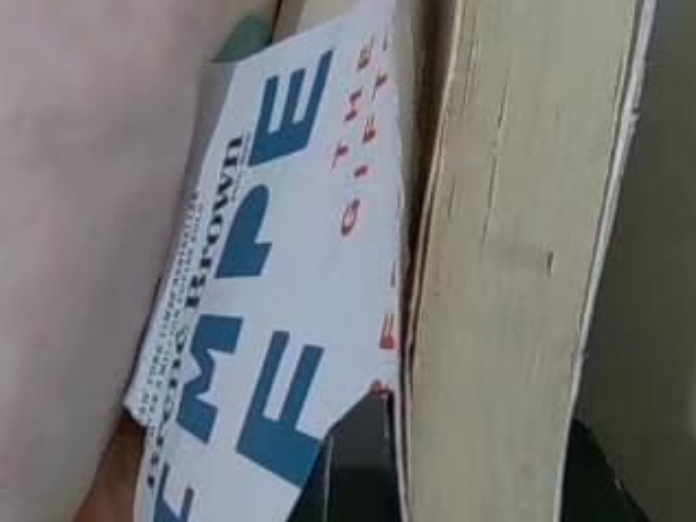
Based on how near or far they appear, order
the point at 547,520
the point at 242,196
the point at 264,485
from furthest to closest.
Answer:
the point at 242,196 > the point at 264,485 > the point at 547,520

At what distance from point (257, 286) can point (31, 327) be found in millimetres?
89

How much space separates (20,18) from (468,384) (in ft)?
0.667

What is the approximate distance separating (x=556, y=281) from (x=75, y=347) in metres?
0.206

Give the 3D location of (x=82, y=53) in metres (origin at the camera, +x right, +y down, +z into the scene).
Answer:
(-0.070, -0.055, 0.241)

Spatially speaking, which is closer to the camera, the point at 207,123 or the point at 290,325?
the point at 290,325

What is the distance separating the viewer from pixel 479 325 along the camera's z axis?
74 mm

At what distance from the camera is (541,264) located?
7.5 cm

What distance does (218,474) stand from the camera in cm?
17.8

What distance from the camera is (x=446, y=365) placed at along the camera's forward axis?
0.073m

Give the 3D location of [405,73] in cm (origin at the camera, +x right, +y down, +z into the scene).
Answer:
(0.6, -1.8, 8.6)

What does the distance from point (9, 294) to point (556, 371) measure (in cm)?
20.4

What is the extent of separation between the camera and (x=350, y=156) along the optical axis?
0.549ft

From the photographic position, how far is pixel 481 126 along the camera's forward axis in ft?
0.251

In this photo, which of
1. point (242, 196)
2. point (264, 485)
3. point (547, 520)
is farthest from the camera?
point (242, 196)

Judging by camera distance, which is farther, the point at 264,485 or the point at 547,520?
the point at 264,485

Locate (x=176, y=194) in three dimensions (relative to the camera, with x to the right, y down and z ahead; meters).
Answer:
(-0.050, -0.020, 0.266)

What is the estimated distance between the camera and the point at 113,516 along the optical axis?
28.8 cm

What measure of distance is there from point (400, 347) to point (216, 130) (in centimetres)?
19.3

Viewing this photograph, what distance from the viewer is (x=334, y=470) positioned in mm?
83

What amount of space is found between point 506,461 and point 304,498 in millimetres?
20

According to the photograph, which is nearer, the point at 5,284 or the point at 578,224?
the point at 578,224

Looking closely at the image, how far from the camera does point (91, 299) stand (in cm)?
25.5
